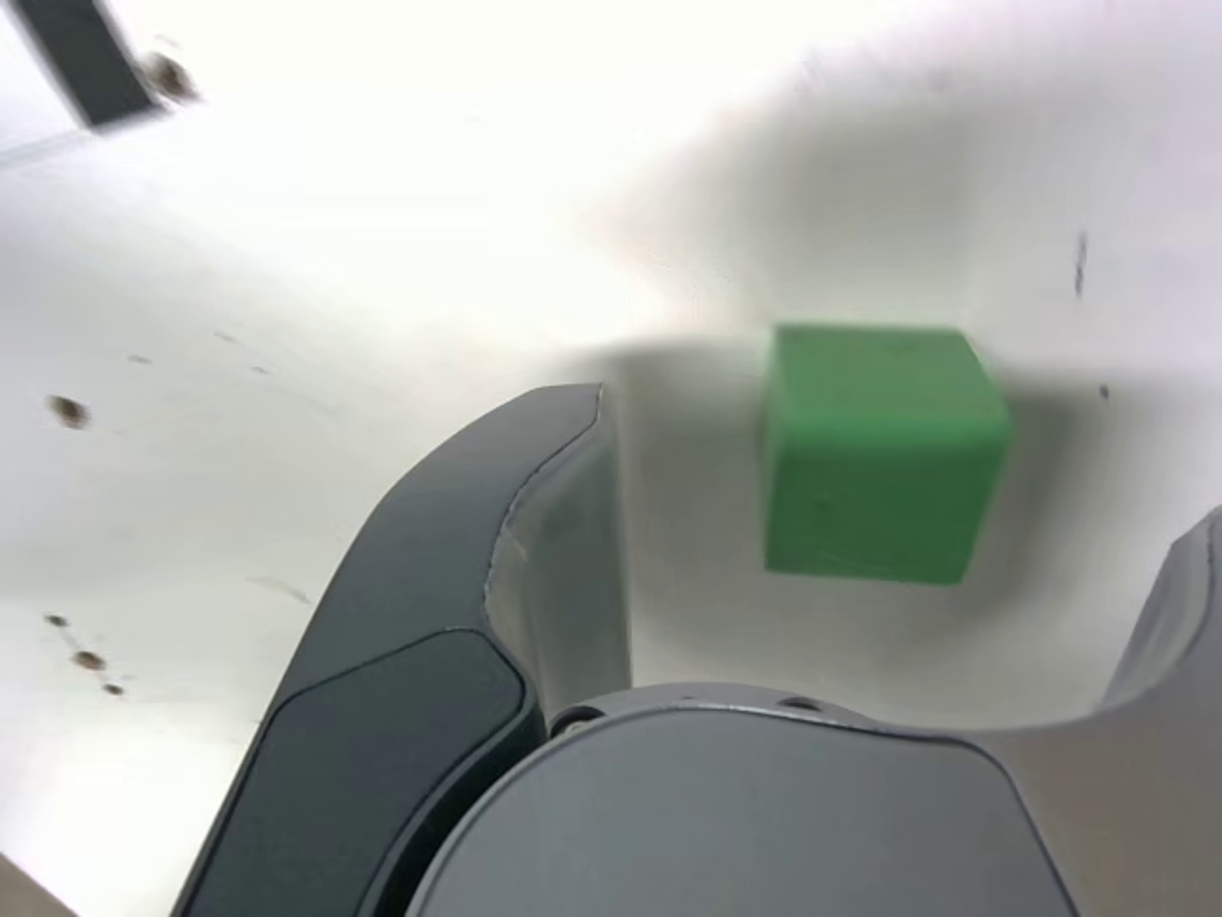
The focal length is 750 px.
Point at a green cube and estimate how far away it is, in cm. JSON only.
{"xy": [884, 449], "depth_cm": 13.5}
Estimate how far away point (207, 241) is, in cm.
17.3
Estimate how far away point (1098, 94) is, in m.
0.134
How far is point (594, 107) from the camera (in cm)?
14.6
